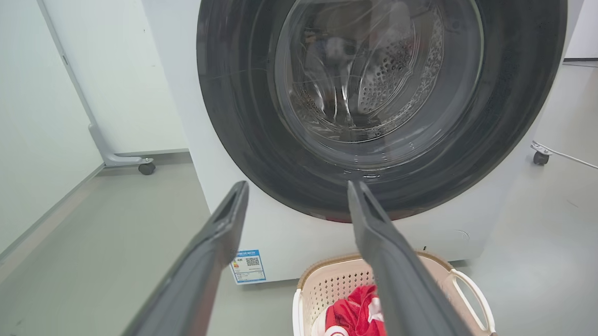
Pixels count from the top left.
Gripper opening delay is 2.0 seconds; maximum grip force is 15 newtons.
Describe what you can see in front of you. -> A front-loading washing machine with a big round door stands on a smooth floor, with a small printed label near its lower edge. In front of it is a basket with holes in its side, holding some fabric. My two gripper fingers reach into the view from below.
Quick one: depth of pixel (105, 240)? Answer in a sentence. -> Its depth is about 0.779 m.
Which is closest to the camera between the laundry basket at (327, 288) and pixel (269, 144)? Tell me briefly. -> Pixel (269, 144), I think.
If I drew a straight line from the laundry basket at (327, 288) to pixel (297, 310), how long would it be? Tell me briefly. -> Best guess: 0.112 m.
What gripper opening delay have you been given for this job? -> My gripper opening delay is 2.0 seconds.
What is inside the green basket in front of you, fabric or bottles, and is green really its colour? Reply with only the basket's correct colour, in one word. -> Beige
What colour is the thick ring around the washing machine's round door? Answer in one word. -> Black
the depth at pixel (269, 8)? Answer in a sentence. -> The depth is 0.300 m.
